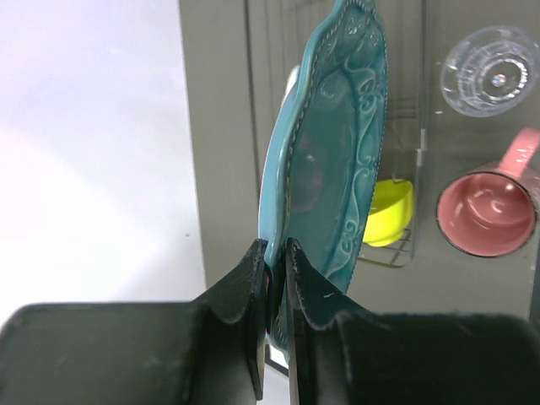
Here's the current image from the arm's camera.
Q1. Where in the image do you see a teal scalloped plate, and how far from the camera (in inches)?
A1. (337, 152), 7.3 inches

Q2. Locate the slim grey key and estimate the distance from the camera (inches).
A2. I don't see any slim grey key in this image.

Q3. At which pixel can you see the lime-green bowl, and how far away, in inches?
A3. (390, 211), 15.7 inches

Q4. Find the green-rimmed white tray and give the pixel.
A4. I'd need a view that shows the green-rimmed white tray, and this one doesn't.

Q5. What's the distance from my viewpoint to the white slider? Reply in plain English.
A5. There isn't a white slider in this view.

